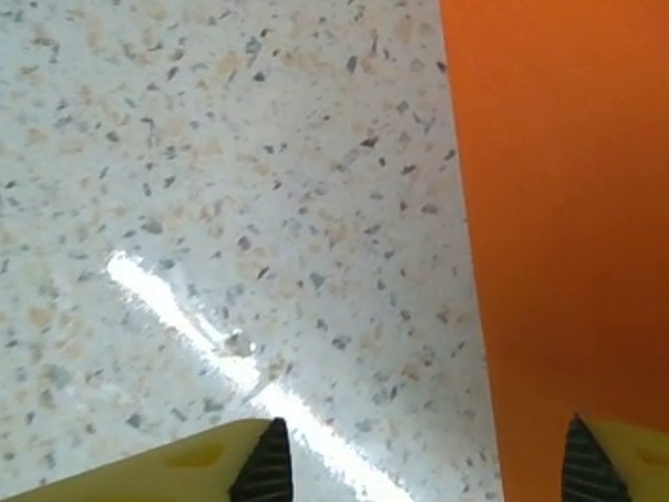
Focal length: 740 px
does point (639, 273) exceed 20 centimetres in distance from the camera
no
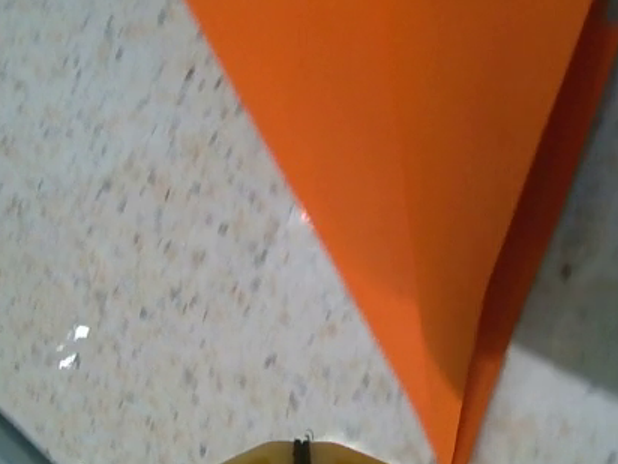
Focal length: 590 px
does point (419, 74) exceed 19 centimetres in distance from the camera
no
